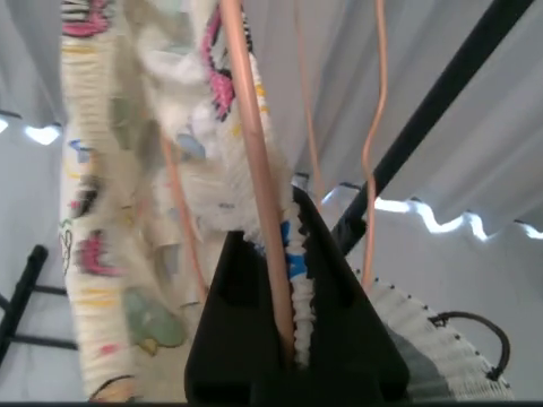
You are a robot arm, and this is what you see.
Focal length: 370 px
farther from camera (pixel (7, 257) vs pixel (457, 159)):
Pixel (457, 159).
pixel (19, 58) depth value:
1119 mm.
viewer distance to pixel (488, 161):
1220 mm.
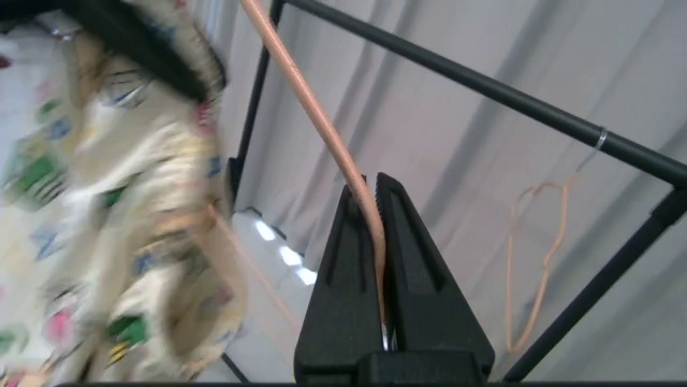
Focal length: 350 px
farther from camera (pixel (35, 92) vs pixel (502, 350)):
Pixel (502, 350).
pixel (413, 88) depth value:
1199 mm.
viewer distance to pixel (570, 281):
1036 mm.
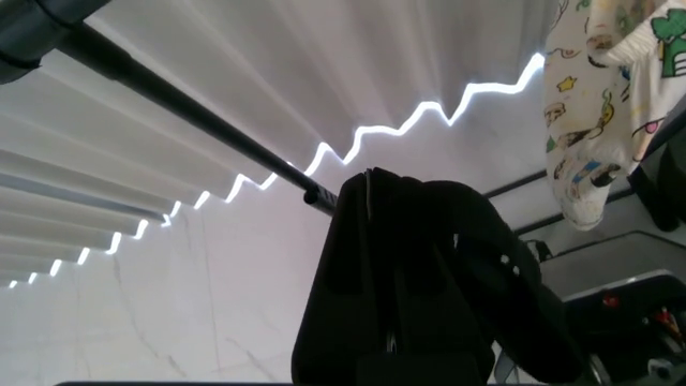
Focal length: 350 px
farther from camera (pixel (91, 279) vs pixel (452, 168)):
Pixel (91, 279).
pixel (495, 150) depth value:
1209 mm.
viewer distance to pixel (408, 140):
1329 mm.
